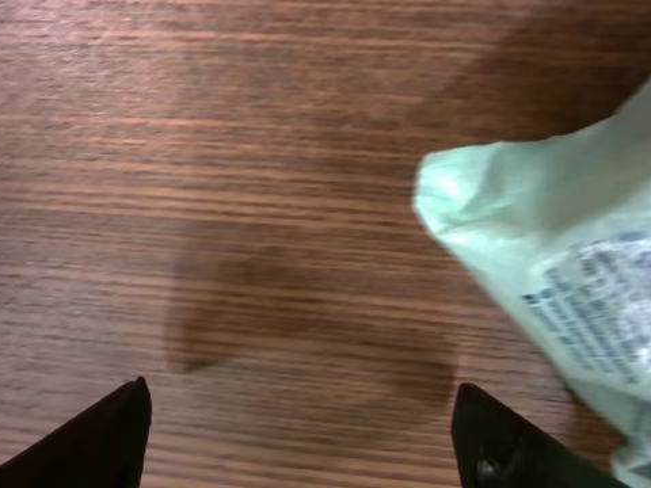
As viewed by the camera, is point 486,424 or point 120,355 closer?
point 486,424

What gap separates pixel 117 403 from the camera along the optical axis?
7.8 centimetres

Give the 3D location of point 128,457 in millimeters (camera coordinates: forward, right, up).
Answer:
(82, -38, -41)

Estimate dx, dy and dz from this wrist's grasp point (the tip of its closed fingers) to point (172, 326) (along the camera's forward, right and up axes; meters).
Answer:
(0.003, -0.029, 0.016)

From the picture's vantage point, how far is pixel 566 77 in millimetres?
74

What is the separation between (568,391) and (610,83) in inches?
2.51

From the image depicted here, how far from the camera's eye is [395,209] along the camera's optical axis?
8.4 centimetres

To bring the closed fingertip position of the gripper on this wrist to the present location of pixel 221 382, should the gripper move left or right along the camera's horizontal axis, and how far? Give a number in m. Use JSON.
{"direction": "left", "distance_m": 0.019}

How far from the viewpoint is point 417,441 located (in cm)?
10.7

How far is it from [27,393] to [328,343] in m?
0.081

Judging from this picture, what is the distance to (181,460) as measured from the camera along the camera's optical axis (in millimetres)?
115

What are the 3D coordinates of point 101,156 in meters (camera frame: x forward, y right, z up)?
(0.083, -0.044, 0.017)

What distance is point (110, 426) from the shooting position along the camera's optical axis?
0.074m

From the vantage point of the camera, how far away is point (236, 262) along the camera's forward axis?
0.297 feet

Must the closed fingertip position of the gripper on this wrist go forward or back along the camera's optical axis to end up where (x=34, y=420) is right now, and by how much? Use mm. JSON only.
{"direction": "forward", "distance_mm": 19}

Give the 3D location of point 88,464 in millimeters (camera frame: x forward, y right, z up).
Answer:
(67, -37, -35)

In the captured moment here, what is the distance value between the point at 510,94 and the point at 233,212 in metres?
0.054

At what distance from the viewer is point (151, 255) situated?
0.091m

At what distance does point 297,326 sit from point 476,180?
0.160 feet

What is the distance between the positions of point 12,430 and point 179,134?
99 mm

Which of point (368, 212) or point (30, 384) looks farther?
point (30, 384)

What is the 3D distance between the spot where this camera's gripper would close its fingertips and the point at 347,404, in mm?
14

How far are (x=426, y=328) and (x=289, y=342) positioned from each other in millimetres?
30

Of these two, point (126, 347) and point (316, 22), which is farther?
point (126, 347)

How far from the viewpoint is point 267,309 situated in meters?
0.095
